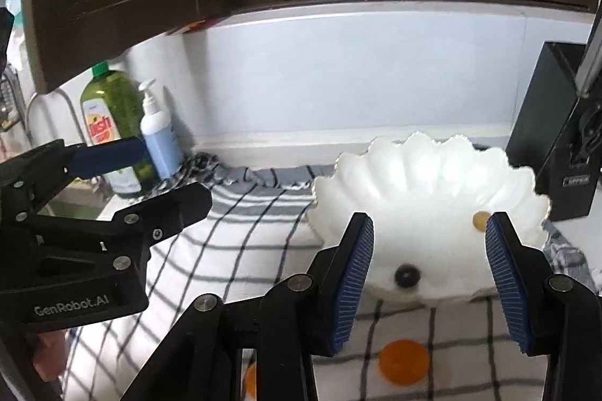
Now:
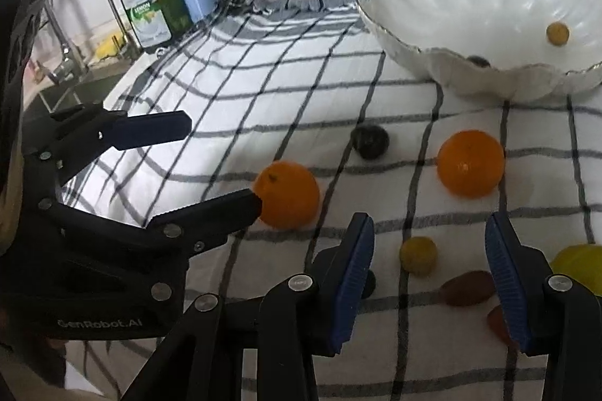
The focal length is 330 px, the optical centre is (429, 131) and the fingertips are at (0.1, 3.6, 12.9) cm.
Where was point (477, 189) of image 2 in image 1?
[411, 378]
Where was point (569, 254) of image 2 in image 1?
out of view
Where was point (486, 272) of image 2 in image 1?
out of view
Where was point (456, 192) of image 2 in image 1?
[395, 381]
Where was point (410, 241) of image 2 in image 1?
out of view
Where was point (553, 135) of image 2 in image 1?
[471, 327]
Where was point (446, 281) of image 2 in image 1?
out of view
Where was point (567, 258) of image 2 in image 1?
out of view
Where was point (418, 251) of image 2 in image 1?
out of view
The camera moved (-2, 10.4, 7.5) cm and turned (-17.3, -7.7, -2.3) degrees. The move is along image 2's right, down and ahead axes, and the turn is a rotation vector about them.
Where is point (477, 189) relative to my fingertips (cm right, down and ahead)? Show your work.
In image 1: (411, 378)
Lens distortion: too large to triangulate
Depth ~ 20.5 cm
Right of the camera ~ 3.1 cm
Down from the camera ~ 3.7 cm
Offset = (right, down, depth) - fingertips = (3.1, 3.7, 20.5) - (0.1, 3.6, 12.9) = (3.0, 0.1, 7.6) cm
If I closed now, would that point be between the fingertips? no
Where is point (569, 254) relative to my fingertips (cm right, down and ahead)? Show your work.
In image 1: out of view, so can't triangulate
Depth ~ 15.2 cm
Right of the camera ~ 7.3 cm
Down from the camera ~ 6.4 cm
Offset = (right, down, depth) - fingertips = (7.3, 6.4, 15.2) - (0.1, 3.6, 12.9) = (7.2, 2.8, 2.3) cm
If I closed now, would that point be between the fingertips? no
